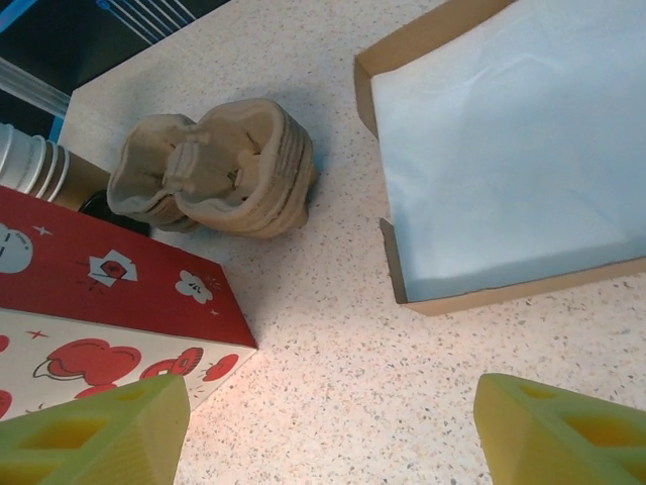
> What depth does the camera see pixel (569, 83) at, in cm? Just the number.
24.6
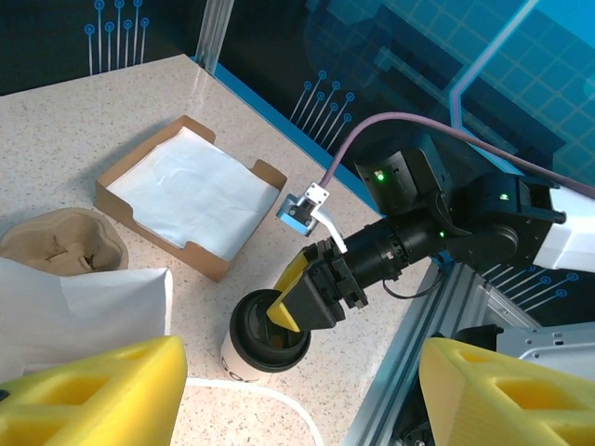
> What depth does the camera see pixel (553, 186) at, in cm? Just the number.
31.8
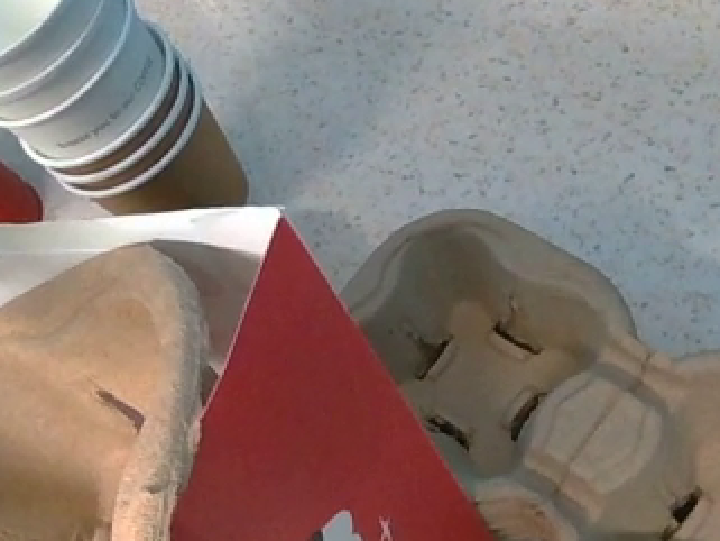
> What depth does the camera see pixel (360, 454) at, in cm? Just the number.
18.2
